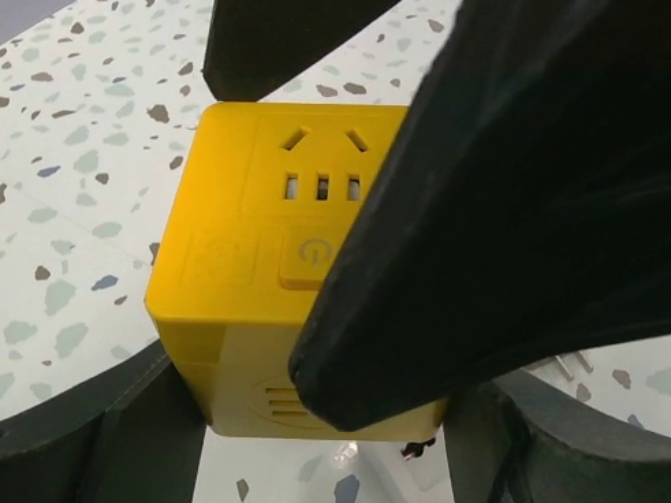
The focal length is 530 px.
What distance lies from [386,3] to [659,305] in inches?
3.70

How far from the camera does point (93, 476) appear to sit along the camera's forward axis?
0.251 feet

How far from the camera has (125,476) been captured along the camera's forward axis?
87 mm

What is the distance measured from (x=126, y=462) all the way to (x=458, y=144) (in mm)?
77

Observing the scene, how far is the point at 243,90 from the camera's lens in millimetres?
125

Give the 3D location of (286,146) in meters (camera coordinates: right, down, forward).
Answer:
(-0.011, -0.023, 0.116)

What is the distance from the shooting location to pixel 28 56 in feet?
1.56

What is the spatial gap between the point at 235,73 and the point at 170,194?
0.27 m

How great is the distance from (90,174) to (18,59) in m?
0.18

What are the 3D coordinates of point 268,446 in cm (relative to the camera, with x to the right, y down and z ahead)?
(-3.3, 9.7, 26.8)

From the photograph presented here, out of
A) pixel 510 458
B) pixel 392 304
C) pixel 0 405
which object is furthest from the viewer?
pixel 0 405

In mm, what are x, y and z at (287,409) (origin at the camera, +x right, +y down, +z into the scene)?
(-10, 34, 116)

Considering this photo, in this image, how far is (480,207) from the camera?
0.04 meters

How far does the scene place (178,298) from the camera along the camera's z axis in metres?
0.09

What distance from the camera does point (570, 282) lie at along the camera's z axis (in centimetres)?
5.2

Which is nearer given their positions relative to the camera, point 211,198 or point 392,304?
point 392,304

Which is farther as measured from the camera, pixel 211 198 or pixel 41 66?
pixel 41 66

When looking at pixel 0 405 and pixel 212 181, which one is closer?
pixel 212 181

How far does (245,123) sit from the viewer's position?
118mm

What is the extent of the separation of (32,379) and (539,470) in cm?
30.0

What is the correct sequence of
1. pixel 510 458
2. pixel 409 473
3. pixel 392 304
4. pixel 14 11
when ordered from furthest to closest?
1. pixel 14 11
2. pixel 409 473
3. pixel 510 458
4. pixel 392 304

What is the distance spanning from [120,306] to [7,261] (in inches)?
3.50

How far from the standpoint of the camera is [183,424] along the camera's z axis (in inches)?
4.60
